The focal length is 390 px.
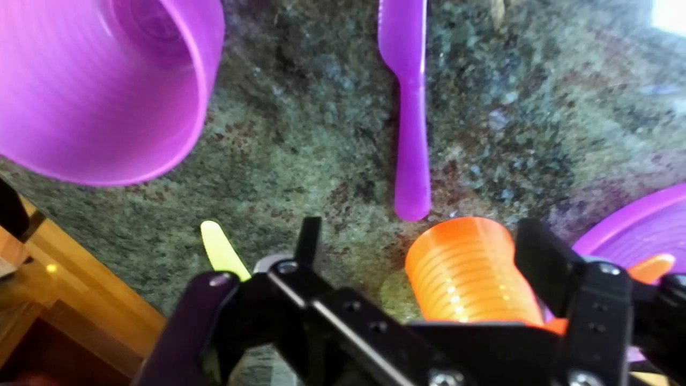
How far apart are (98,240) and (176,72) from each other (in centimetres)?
13.8

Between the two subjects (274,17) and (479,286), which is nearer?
(274,17)

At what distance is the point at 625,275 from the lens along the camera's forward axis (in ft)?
0.377

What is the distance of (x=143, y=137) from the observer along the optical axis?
14.6cm

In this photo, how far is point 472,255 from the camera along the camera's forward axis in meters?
0.240

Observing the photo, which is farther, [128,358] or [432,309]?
[128,358]

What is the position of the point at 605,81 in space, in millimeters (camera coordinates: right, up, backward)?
(140, 61, -213)

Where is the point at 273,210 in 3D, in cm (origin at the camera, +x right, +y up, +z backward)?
(-4.6, -1.0, -24.9)

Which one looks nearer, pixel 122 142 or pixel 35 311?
pixel 122 142

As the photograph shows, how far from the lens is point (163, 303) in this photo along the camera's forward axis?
29.4cm

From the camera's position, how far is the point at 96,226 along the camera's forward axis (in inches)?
9.76

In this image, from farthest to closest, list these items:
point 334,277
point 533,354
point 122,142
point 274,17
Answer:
1. point 334,277
2. point 274,17
3. point 122,142
4. point 533,354

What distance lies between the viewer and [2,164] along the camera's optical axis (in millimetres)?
219

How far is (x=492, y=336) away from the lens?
0.092 meters

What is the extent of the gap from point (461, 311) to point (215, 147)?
16.5 cm

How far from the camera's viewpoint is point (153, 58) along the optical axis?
0.611ft

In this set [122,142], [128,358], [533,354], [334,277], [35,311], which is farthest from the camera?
[128,358]

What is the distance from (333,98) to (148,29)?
92 mm

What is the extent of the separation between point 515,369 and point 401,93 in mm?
152

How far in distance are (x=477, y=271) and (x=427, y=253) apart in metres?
0.035

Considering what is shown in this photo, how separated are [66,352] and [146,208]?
186.9cm

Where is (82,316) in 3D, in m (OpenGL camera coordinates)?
(-1.135, -0.526, -1.698)

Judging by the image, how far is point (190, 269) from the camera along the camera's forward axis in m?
0.274
